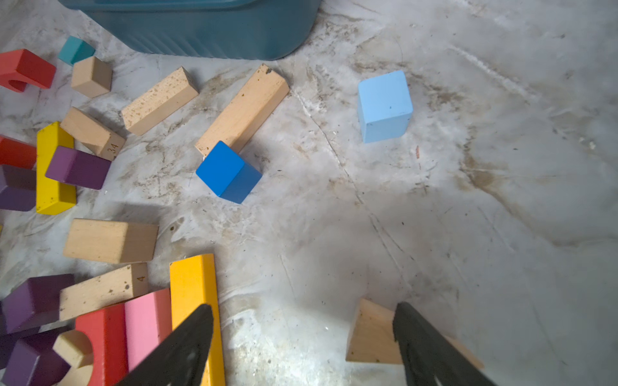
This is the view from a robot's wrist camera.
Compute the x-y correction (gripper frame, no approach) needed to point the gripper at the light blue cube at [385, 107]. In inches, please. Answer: The alignment correction needed for the light blue cube at [385, 107] in the tool frame is 1.9 in to the right and 2.8 in up.
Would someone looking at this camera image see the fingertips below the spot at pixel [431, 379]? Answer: No.
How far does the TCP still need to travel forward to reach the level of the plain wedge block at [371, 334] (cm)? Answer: About 0.8 cm along the axis.
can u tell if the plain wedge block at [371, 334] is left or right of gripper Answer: For the plain wedge block at [371, 334], it's right.
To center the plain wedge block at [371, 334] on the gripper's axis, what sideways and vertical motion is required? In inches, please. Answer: Go 1.3 in to the right and 1.0 in down.
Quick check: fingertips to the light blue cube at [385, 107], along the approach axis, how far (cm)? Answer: About 8.2 cm, forward only.
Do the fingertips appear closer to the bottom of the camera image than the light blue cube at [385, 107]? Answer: Yes.
